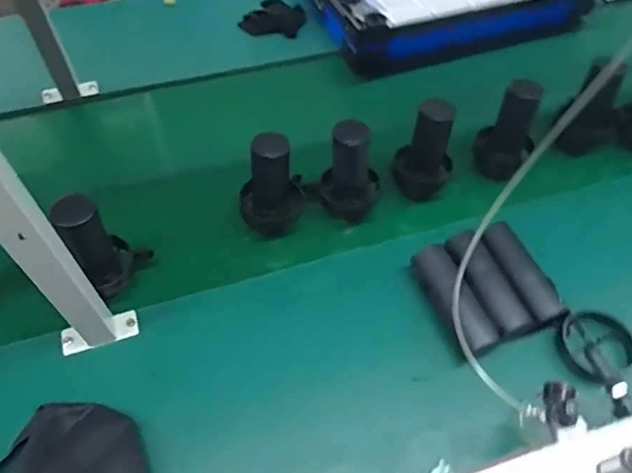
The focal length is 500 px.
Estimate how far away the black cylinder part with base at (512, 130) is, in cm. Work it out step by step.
Edge pixels: (540, 85), (482, 175)
True span ≈ 17.5 cm
Span in the image = √((540 − 482)² + (175 − 85)²) = 107 px
Depth = focal length × true span ÷ span in the image = 500 × 17.5 ÷ 107 = 81.8 cm
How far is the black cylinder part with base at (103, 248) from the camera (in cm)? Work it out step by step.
Edge pixels: (49, 211), (132, 280)
True span ≈ 14.6 cm
Span in the image = √((132 − 49)² + (280 − 211)²) = 108 px
Depth = focal length × true span ÷ span in the image = 500 × 14.6 ÷ 108 = 67.6 cm
